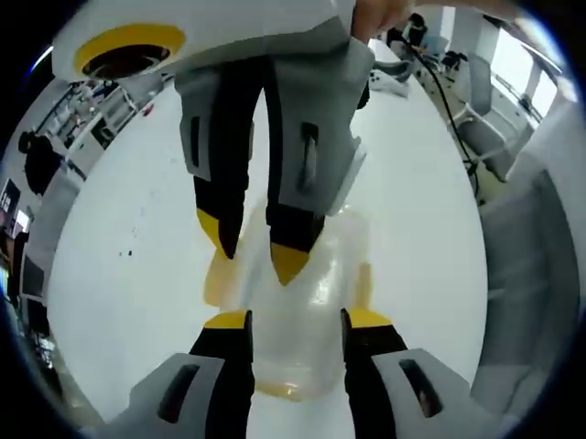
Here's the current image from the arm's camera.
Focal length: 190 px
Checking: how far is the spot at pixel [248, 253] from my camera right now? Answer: about 23.4 centimeters
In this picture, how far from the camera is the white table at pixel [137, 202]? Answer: about 29.5 centimeters
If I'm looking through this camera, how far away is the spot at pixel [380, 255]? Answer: about 22.2 centimeters
